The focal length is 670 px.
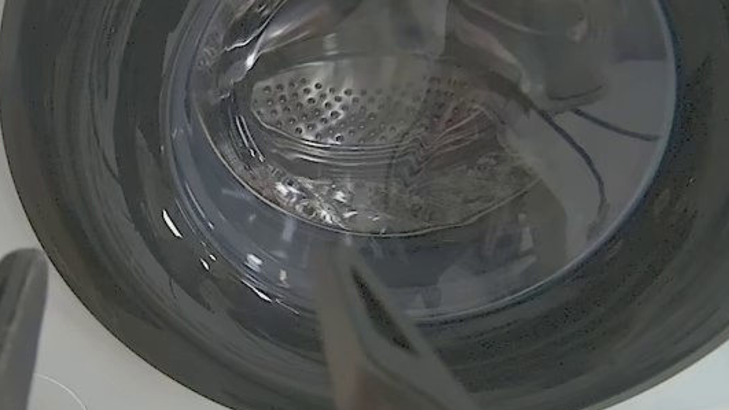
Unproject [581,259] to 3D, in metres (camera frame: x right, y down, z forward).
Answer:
(0.151, 0.040, 0.538)

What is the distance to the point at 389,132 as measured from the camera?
51.5cm

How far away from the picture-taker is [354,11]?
17.07 inches

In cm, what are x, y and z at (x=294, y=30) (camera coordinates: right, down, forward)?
(-4.6, -11.3, 43.8)

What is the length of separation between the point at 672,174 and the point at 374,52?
0.646 ft

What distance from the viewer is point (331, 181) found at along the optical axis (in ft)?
1.750

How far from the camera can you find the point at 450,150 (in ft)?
1.715

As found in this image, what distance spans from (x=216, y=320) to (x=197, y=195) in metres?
0.102

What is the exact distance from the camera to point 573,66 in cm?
45.7

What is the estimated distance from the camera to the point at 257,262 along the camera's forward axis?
21.11 inches

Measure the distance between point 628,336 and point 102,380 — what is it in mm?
424

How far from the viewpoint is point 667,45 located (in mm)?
427

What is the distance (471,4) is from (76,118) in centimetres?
26.2

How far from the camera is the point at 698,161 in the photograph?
1.496ft

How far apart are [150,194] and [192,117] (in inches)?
2.57

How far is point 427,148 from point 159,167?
0.645 feet

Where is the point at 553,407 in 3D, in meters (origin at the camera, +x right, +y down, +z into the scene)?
(0.133, 0.148, 0.534)

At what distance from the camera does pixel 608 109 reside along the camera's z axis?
0.469 meters
